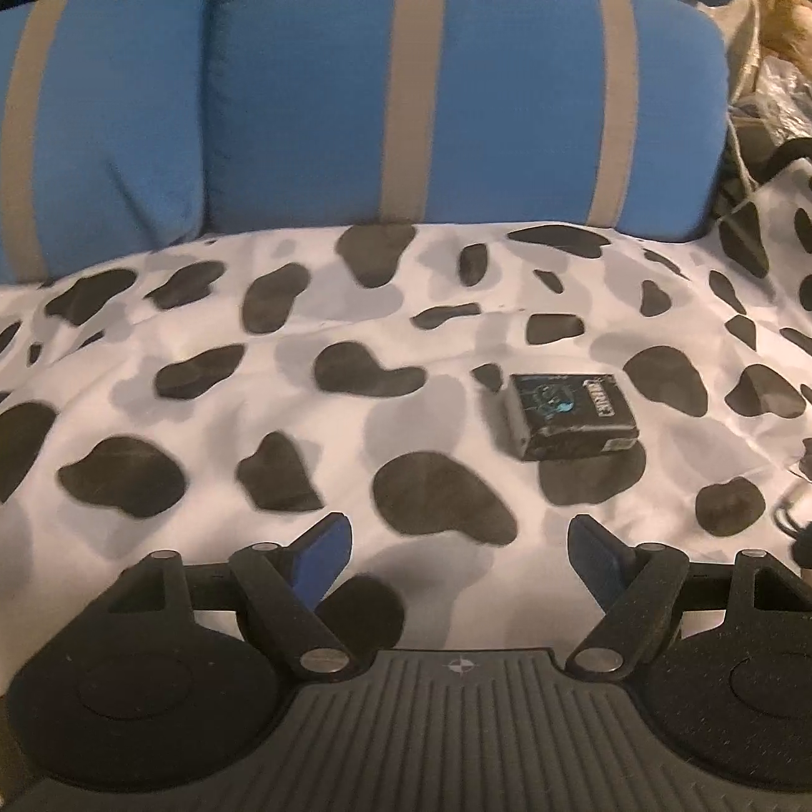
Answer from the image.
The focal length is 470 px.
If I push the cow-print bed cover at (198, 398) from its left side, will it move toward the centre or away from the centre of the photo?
toward the centre

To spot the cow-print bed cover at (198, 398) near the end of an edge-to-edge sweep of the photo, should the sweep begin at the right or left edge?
right

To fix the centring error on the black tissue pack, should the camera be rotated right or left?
right

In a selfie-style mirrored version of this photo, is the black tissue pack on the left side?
yes

